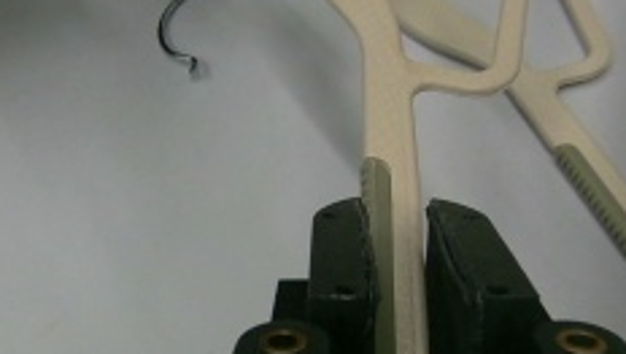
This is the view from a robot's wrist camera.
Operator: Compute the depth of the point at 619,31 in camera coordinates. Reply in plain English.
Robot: The point at 619,31 appears at a camera distance of 191mm.
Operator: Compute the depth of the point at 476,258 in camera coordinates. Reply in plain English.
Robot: The estimated depth of the point at 476,258 from the camera is 82mm.
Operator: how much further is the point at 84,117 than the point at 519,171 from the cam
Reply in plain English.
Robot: From the viewpoint, the point at 84,117 is farther than the point at 519,171 by approximately 50mm.
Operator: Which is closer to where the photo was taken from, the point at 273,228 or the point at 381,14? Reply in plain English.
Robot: Looking at the point at 273,228 and the point at 381,14, what sits nearer the lens is the point at 381,14.
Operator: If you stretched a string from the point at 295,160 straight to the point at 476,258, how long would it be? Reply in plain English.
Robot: The 3D distance between the point at 295,160 and the point at 476,258 comes to 115mm.
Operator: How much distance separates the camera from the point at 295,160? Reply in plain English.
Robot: The image puts the point at 295,160 at a depth of 192mm.
